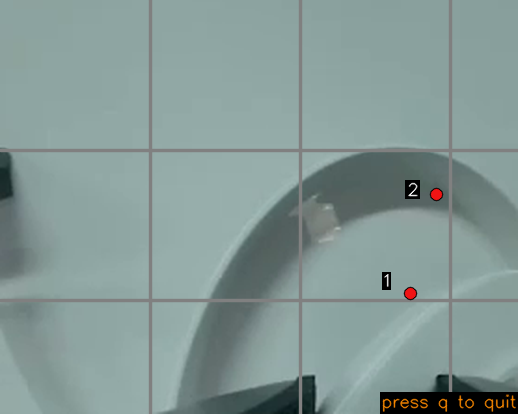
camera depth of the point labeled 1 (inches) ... 7.2
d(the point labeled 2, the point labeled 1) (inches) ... 3.2
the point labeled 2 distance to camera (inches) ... 7.4
